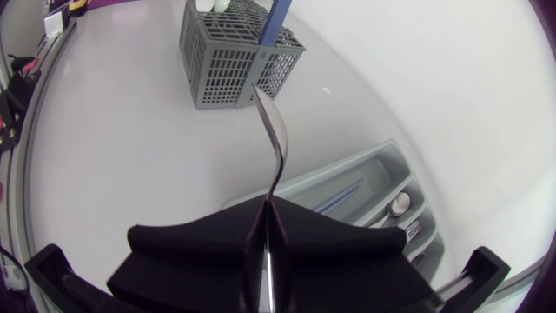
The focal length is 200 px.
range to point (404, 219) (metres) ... 0.277
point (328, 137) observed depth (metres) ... 0.359
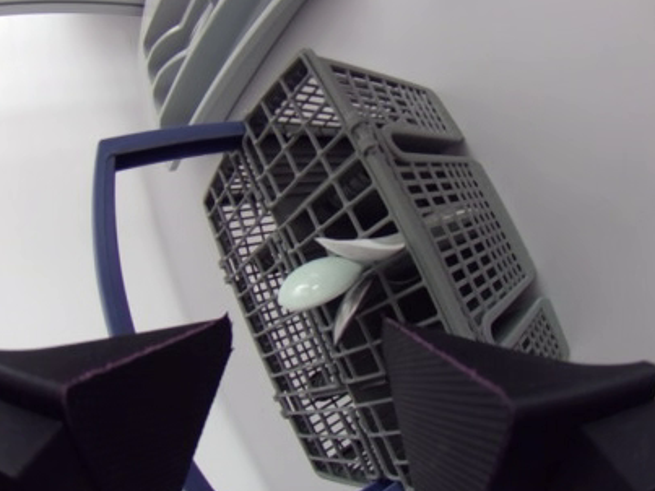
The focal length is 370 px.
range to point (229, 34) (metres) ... 0.378
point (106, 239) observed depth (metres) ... 0.130
